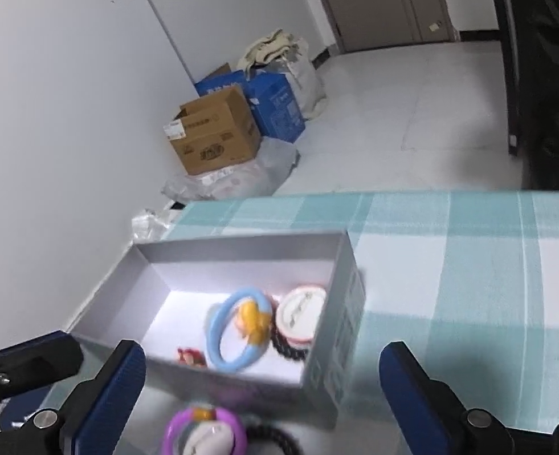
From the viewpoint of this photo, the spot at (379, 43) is 2152 millimeters away.
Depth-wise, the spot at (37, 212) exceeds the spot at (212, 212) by 440 millimeters.
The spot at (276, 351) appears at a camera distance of 217 millimeters.
